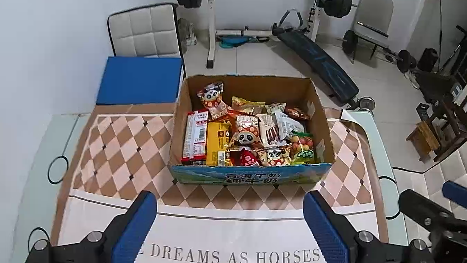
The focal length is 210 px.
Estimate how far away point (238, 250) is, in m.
0.39
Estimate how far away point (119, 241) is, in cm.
6.9
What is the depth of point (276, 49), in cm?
203.0
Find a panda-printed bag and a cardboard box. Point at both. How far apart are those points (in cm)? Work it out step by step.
Panda-printed bag: at (210, 97), depth ≈ 52.6 cm
Cardboard box: at (299, 92), depth ≈ 55.3 cm
Gap in the image plane ≈ 23.9 cm
Depth gap = 55.3 - 52.6 = 2.7 cm
Straight-line distance = √(gap in the image plane² + depth gap²) = √(23.9² + 2.7²) = 24.1 cm
